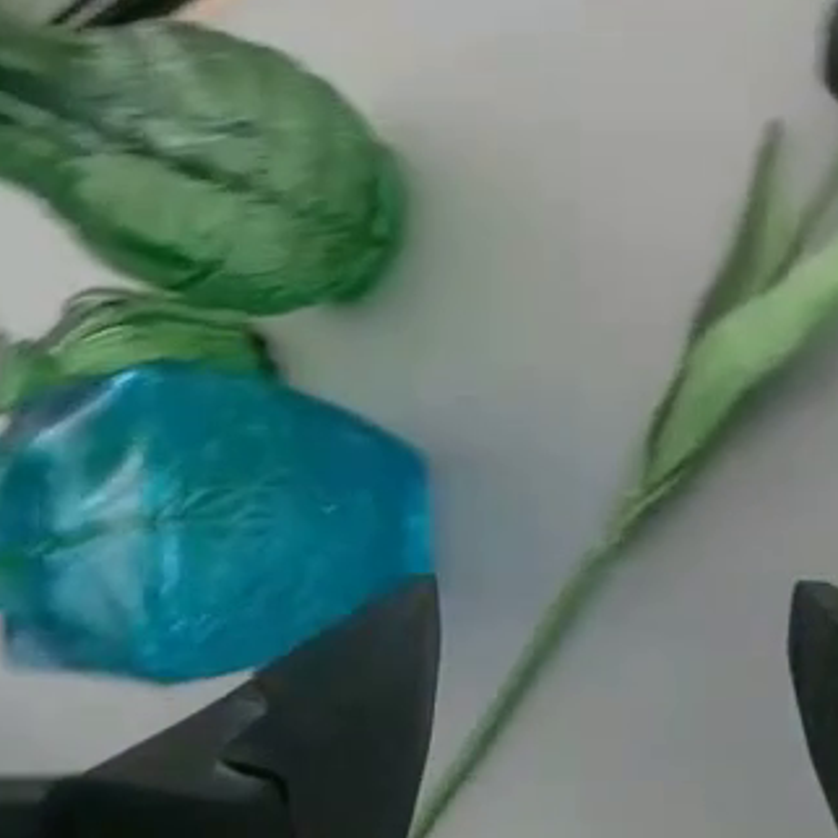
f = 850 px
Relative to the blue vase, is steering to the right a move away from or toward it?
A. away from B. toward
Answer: A
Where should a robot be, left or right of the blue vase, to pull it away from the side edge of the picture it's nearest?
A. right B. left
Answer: A
